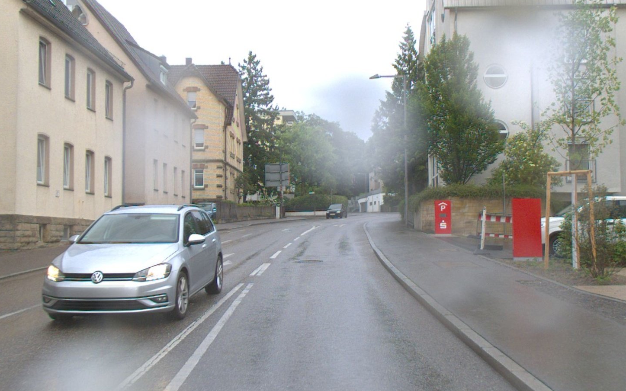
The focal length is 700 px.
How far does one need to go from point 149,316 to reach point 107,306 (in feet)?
1.77

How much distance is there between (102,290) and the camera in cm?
883

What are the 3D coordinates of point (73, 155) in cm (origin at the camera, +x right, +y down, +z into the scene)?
(-867, -136, 2538)

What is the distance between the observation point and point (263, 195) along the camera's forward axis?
7611cm

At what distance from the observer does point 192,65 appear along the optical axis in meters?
57.5

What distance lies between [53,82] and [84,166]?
3757 millimetres

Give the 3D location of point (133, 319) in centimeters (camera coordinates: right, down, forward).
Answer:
(-228, 150, 893)

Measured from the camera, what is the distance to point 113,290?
29.0ft

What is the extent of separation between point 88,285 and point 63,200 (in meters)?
16.6

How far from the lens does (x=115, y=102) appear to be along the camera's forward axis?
30.0 metres

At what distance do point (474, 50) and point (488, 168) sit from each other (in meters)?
5.80

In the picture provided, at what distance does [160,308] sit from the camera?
29.4ft

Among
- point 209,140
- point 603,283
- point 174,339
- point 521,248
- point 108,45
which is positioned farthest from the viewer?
point 209,140

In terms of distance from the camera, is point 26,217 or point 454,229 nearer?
point 26,217

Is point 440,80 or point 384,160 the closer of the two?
point 440,80

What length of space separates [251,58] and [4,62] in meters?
55.4

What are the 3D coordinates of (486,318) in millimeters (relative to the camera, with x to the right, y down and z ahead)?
(2070, 1396, 8335)

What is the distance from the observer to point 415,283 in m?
12.1

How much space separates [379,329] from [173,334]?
8.04 ft

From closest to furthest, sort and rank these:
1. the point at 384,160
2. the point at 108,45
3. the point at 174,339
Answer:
the point at 174,339, the point at 108,45, the point at 384,160

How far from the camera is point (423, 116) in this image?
3309cm

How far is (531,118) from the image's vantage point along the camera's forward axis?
115 feet

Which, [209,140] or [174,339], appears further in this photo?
[209,140]
